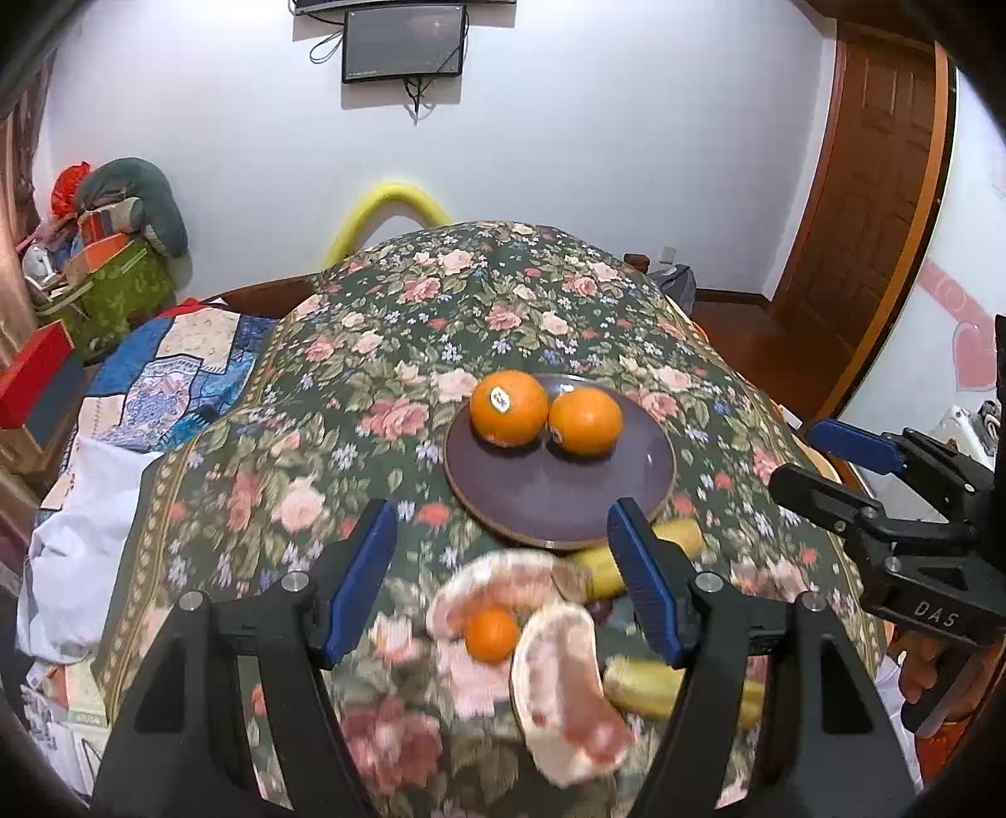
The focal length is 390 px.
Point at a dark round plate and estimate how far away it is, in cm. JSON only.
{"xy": [536, 495], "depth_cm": 29.8}
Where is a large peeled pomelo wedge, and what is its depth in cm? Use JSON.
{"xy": [585, 722], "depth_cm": 14.9}
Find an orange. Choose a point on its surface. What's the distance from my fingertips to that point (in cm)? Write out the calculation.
Where the fingertips would meet: pixel (503, 506), depth ≈ 13.1 cm
Orange: pixel (508, 407), depth ≈ 29.9 cm
Ahead = object depth - fingertip depth = 29.9 - 13.1 = 16.8 cm
Right of the fingertips ≈ 0.3 cm
Down from the fingertips ≈ -3.4 cm
Distance = √(ahead² + right² + down²) = √(16.8² + 0.3² + (-3.4)²) = 17.1 cm
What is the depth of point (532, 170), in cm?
128.1
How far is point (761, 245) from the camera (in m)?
1.719
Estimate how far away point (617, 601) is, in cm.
23.2
